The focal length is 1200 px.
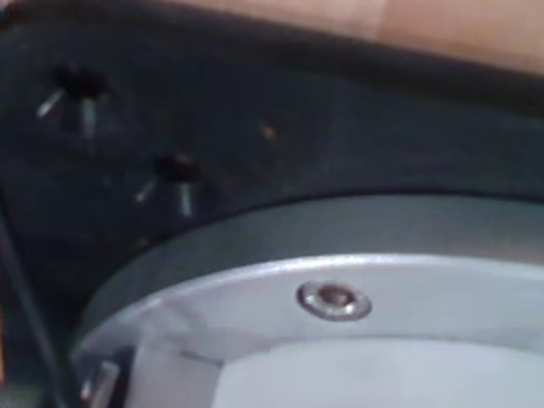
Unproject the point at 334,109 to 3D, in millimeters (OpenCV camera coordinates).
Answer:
(7, -10, 129)

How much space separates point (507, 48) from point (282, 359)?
0.046 m

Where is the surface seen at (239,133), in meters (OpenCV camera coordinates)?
(-0.004, -0.008, 0.135)

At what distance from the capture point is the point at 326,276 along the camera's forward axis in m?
0.140

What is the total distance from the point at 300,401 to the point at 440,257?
2.4cm

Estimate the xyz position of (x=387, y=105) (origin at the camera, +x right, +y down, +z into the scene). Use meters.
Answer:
(0.012, -0.010, 0.127)

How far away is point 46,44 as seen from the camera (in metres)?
0.129

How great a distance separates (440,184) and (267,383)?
0.032m

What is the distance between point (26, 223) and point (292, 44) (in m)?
0.049

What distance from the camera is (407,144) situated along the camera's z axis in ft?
0.431

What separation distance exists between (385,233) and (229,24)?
2.8 cm

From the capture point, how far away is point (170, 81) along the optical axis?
0.130 metres

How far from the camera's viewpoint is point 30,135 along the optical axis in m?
0.142

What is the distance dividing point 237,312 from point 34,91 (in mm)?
37

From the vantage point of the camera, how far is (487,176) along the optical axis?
0.133 meters

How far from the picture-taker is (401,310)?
5.54 inches

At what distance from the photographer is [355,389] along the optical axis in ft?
0.452

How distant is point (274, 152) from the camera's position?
5.36 inches
